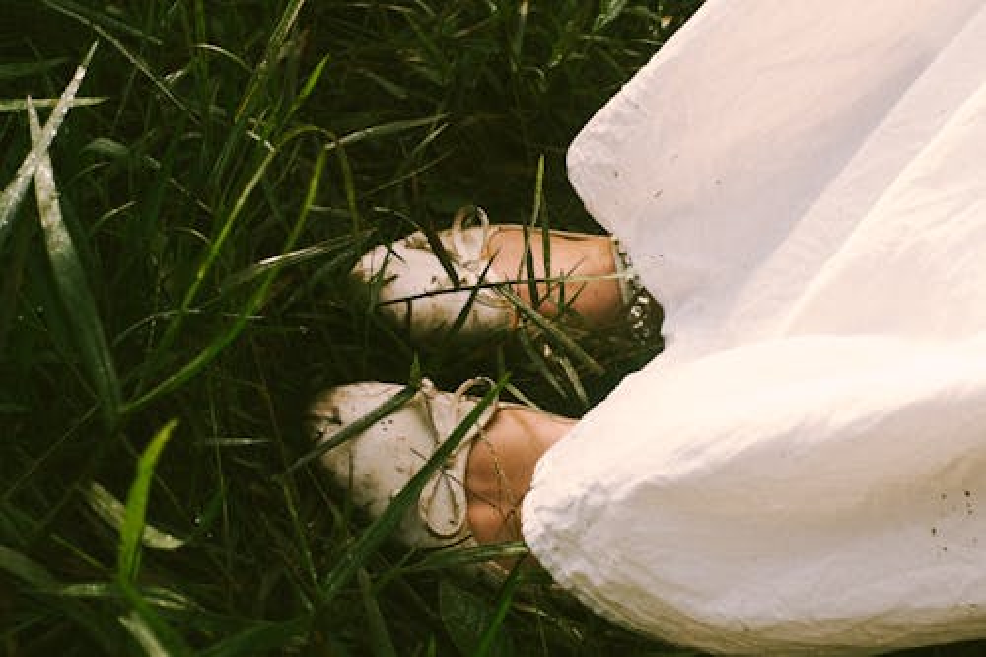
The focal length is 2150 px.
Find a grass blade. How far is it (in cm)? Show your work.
Pixel: (75, 283)
Endpoints: (28, 105), (111, 425)
Size in pixels = sqrt((111 - 28)^2 + (425 - 105)^2) = 331 px
Actual size ≈ 16.1 cm
Distance = focal length * actual size / size in pixels = 2150 * 16.1 / 331 = 104.6 cm
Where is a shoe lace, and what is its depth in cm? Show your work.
Pixel: (452, 470)
Endpoints: (440, 535), (464, 381)
Size in pixels = sqrt((464 - 440)^2 + (535 - 381)^2) = 156 px
Actual size ≈ 9.2 cm
Distance = focal length * actual size / size in pixels = 2150 * 9.2 / 156 = 126.8 cm
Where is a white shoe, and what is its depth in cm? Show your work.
Pixel: (403, 454)
Endpoints: (334, 387), (474, 541)
Size in pixels = sqrt((474 - 334)^2 + (541 - 387)^2) = 208 px
Actual size ≈ 12.4 cm
Distance = focal length * actual size / size in pixels = 2150 * 12.4 / 208 = 128.2 cm
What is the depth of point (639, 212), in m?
1.175
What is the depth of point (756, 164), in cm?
114.1
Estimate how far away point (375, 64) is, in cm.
143.3
